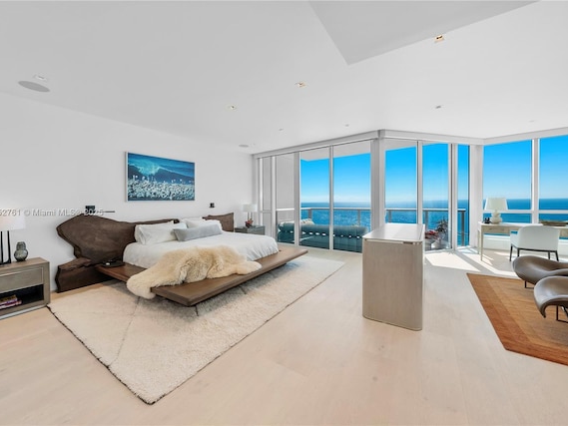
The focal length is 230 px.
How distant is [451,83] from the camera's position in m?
2.67

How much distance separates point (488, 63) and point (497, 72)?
0.30 metres

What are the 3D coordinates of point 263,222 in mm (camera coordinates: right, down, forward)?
(-592, 290, 6940)

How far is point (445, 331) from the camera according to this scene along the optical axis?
213 cm

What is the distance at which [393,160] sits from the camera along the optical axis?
5.09m

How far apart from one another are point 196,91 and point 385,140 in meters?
3.78

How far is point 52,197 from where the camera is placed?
3445mm

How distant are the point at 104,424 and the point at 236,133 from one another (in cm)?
438

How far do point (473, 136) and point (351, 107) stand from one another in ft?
11.9

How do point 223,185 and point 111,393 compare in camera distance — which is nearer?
point 111,393

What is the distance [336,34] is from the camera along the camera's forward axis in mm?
1799

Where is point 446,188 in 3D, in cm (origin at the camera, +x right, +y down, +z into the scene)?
(386, -59, 531)

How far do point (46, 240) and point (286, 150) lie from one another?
4794 millimetres

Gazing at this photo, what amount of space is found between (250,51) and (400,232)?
2.49 m

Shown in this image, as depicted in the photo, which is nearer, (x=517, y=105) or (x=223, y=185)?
(x=517, y=105)

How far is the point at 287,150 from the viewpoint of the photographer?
6082 millimetres

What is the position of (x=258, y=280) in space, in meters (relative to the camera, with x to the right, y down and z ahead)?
(-0.38, 1.02, 3.54)

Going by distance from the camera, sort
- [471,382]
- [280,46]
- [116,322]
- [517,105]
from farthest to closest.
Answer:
[517,105] > [116,322] > [280,46] > [471,382]

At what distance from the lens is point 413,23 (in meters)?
1.63

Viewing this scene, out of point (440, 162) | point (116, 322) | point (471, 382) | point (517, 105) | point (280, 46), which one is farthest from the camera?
point (440, 162)

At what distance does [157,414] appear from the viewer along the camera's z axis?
1392 millimetres

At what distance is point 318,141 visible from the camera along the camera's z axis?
18.0ft

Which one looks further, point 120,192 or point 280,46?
point 120,192
